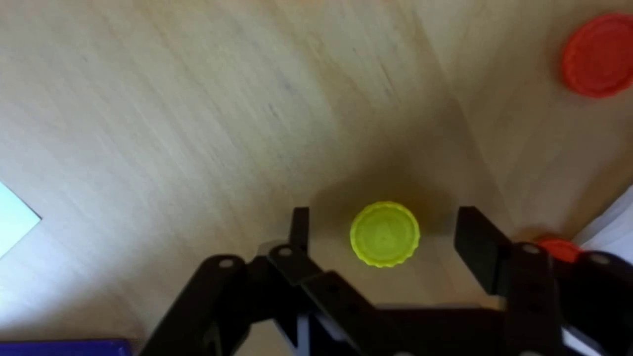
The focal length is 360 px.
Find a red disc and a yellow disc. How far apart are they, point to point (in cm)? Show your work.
Red disc: pixel (599, 51), depth ~ 14.5 cm
Yellow disc: pixel (385, 228), depth ~ 16.3 cm
Offset in the image plane ~ 11.0 cm
Depth offset = 16.3 - 14.5 = 1.8 cm
Straight-line distance = sqrt(offset in the image plane**2 + depth offset**2) = sqrt(11.0**2 + 1.8**2) = 11.1 cm
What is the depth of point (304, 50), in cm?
14.9
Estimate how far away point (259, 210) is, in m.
0.17
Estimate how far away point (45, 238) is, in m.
0.17
